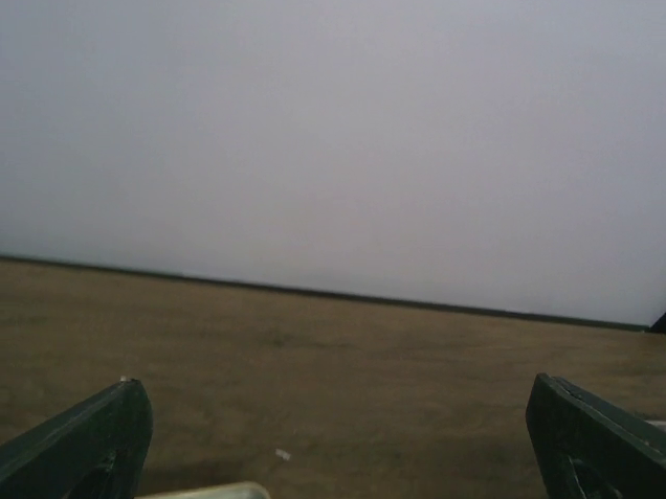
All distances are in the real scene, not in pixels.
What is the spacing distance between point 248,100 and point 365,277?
1.017 feet

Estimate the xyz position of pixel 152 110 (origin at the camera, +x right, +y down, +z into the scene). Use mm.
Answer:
(-200, -155, 456)

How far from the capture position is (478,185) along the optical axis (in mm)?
563

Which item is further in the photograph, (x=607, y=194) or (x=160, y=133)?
(x=607, y=194)

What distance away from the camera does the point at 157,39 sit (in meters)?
0.416

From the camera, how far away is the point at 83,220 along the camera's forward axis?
1.716 ft

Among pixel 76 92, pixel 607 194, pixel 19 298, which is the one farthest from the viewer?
pixel 607 194

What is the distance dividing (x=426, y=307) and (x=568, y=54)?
399 mm

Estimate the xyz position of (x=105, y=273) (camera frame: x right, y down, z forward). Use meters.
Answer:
(-0.300, 0.032, 0.540)

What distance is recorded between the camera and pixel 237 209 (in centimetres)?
54.1

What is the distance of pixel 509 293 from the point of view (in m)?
0.698

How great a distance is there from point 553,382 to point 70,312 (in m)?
0.529

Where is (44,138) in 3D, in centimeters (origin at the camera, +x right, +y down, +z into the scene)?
(-32.4, -12.5, 46.0)

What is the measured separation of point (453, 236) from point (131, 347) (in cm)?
45.3

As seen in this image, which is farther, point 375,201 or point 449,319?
point 449,319

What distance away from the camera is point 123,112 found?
453 mm

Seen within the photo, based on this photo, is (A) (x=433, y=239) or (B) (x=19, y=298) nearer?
(B) (x=19, y=298)

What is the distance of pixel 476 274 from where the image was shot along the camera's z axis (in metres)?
0.663

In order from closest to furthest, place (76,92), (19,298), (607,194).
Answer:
(76,92), (19,298), (607,194)

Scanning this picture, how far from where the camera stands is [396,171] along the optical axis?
21.04 inches

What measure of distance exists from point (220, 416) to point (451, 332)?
14.04 inches

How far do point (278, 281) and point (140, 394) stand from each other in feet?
1.734

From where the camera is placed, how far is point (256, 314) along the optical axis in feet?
1.796
